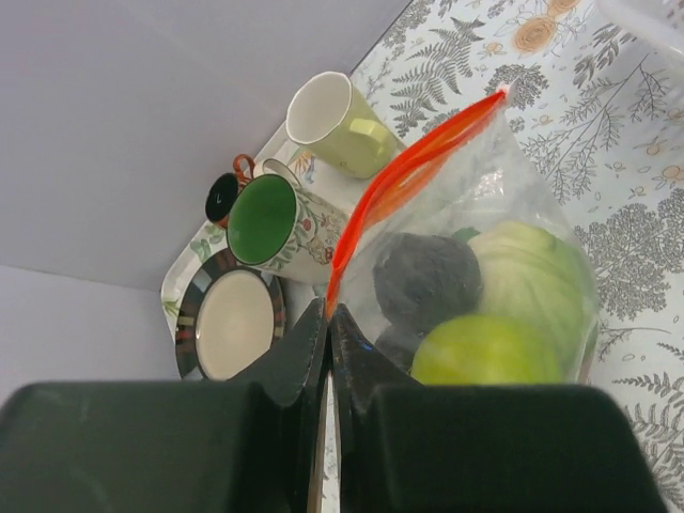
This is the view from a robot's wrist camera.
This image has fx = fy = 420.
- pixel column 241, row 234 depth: 18.2in
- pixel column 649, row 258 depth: 13.0in
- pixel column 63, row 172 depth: 19.9in
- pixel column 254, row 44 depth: 19.9in
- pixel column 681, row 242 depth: 12.6in
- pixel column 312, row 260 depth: 17.7in
